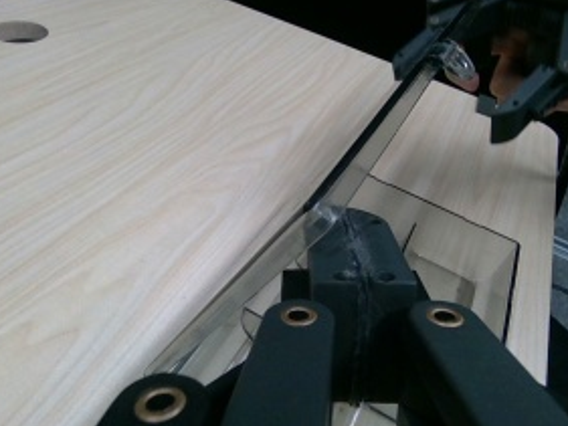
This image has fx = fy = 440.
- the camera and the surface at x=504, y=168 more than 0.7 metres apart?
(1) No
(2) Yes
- 1
